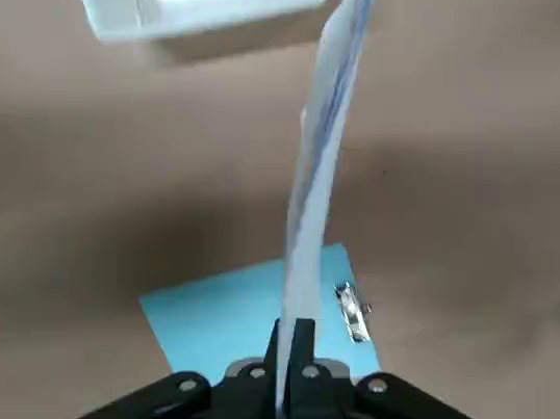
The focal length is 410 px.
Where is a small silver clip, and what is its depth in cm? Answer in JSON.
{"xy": [354, 310], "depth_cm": 58.5}
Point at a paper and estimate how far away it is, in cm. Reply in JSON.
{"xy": [340, 47], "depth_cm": 13.8}
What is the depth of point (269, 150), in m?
0.519
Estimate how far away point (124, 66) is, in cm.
48.8
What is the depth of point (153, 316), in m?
0.592
